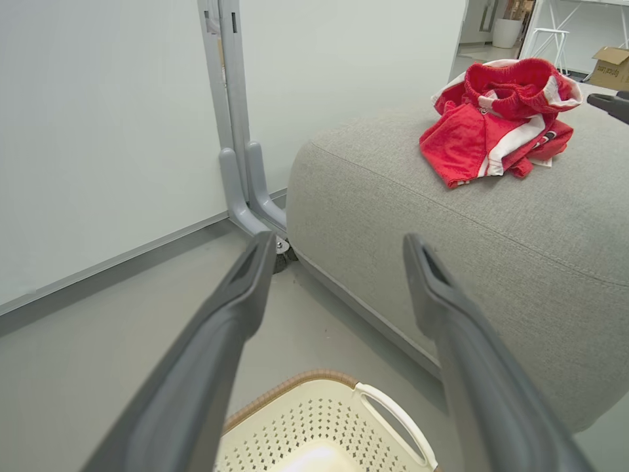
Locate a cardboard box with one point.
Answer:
[625,65]

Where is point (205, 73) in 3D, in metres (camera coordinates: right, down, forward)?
(-0.214, -0.322, 0.629)

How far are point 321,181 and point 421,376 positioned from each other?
1.258 feet

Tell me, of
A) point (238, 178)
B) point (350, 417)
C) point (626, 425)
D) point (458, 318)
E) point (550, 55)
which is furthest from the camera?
point (550, 55)

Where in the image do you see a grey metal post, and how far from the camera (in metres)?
(236, 117), 0.722 metres

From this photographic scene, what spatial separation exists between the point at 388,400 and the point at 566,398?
0.646 ft

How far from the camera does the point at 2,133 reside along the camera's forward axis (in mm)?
465

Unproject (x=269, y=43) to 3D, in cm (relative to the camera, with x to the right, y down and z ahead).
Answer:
(-9.7, -41.9, 68.5)

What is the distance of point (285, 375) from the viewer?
1.831ft

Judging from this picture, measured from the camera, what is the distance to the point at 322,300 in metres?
0.691

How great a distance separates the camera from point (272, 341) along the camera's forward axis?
61.3 centimetres

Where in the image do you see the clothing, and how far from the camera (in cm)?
[493,124], 38.5 cm

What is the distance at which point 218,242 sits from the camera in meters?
0.835

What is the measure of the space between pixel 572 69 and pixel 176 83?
3.988m

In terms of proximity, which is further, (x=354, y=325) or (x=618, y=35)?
(x=618, y=35)

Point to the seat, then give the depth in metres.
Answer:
[533,222], 0.342 metres

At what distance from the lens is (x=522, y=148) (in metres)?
0.383

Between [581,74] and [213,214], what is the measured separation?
3915 millimetres

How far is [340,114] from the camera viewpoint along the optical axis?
93.8cm

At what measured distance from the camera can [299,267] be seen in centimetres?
77.1
